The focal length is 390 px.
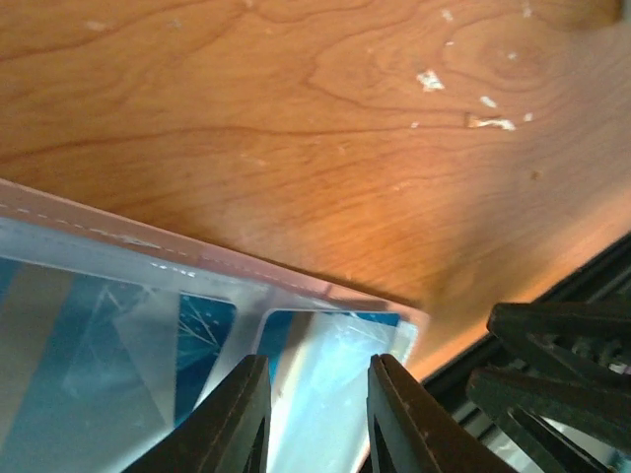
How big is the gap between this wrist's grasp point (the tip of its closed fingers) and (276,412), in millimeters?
24

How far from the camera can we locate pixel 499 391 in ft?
0.427

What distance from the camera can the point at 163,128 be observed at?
8.0 cm

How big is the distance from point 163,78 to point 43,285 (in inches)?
1.83

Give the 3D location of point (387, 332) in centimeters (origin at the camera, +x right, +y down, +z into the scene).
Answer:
(2.5, 3.2, 13.0)

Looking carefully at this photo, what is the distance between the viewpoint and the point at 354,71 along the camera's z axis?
0.103 meters

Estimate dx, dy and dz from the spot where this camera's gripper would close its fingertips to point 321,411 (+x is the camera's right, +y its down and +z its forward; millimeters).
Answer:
(2, 20, 26)

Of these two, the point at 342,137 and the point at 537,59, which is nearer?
the point at 342,137

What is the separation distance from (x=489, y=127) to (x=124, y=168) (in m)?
0.129

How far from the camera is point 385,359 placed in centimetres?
8.9

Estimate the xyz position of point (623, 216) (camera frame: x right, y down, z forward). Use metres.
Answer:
(0.220, -0.015, 0.270)

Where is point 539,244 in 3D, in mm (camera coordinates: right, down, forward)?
(121, 4, 204)

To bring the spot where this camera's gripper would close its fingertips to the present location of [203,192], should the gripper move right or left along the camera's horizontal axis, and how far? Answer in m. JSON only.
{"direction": "left", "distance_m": 0.026}

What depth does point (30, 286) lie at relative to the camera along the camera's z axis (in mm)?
71

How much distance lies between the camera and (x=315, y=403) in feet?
0.389

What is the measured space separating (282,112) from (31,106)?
0.167 feet

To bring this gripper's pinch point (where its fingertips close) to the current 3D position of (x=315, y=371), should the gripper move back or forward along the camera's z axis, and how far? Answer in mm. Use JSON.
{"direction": "forward", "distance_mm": 20}

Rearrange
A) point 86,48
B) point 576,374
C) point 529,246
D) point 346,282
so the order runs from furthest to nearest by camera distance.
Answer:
point 529,246 → point 576,374 → point 346,282 → point 86,48

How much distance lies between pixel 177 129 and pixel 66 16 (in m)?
0.026

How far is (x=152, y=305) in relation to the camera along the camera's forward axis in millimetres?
84

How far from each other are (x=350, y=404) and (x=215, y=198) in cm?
8.4

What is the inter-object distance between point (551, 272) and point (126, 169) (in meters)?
0.232

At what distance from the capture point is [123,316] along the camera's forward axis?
3.15 inches

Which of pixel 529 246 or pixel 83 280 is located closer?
pixel 83 280

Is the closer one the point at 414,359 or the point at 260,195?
the point at 260,195

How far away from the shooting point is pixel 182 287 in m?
0.087

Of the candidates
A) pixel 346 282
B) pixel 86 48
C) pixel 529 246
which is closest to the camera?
pixel 86 48
